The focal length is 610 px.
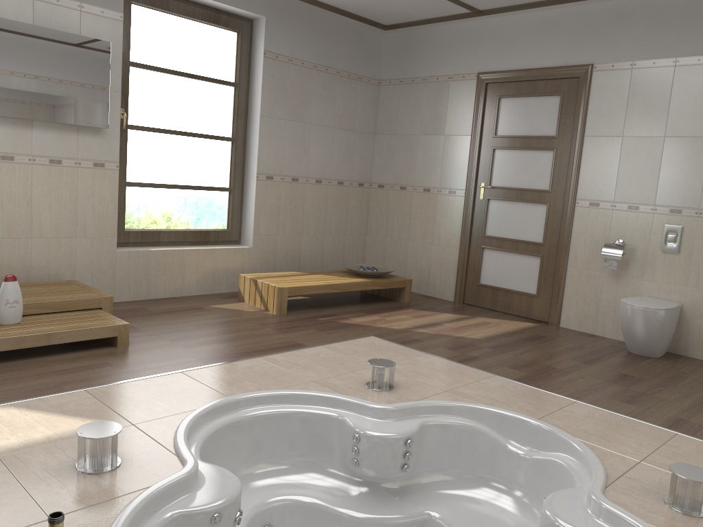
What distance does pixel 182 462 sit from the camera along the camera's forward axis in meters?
2.22

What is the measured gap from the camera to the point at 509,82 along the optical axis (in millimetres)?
5350

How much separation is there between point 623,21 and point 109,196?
4.10 metres

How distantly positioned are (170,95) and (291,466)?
330 cm

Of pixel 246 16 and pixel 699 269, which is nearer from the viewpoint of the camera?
pixel 699 269

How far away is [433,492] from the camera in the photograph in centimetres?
292

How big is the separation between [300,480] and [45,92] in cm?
302

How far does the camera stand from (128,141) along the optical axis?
4.76 m

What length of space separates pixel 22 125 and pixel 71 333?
161 centimetres

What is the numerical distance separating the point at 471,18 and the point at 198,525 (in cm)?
491

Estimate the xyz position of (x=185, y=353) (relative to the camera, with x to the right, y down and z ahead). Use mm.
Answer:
(-966, 522, 3547)

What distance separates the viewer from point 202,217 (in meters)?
5.34

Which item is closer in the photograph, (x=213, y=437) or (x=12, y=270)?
(x=213, y=437)

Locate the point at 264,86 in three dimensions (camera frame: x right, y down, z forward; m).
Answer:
(-0.77, -1.56, 5.37)

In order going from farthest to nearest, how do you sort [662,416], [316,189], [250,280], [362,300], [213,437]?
[316,189] → [362,300] → [250,280] → [662,416] → [213,437]

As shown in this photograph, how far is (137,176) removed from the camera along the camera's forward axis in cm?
486

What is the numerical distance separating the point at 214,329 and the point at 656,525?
2.89 m

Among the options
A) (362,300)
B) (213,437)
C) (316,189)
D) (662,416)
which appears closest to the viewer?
(213,437)

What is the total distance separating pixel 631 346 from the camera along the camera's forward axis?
434 cm

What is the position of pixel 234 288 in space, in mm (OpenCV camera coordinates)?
(-1050, 225, 5461)

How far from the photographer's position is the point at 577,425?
2901 mm

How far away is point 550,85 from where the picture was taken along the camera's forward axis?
16.7ft

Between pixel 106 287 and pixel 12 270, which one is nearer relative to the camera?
pixel 12 270
